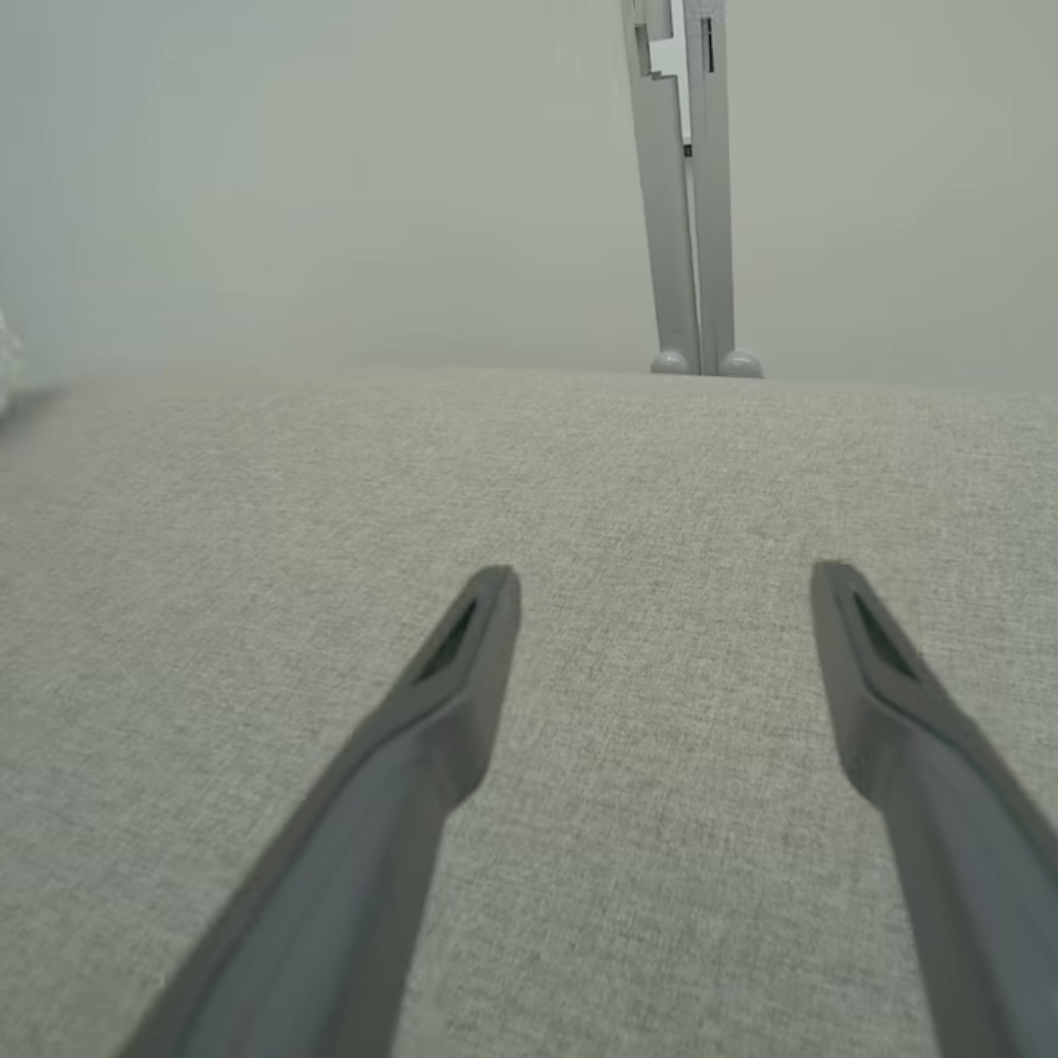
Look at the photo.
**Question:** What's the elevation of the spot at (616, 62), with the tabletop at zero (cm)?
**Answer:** about 11.6 centimetres

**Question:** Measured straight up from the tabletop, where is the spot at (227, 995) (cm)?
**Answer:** about 9.3 centimetres

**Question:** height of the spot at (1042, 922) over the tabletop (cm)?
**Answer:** about 8.5 centimetres

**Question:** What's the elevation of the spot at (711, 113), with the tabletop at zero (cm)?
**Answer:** about 7.5 centimetres

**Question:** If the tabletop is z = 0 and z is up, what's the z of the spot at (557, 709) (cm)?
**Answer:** about 0.0 centimetres

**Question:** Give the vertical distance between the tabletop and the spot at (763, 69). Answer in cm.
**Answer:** about 10.2 centimetres

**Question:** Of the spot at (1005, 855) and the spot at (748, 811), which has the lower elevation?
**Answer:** the spot at (748, 811)

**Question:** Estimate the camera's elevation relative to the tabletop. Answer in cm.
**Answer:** about 14.8 centimetres

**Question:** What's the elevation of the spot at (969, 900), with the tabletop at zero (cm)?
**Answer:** about 8.3 centimetres

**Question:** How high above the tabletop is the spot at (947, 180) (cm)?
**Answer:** about 1.9 centimetres

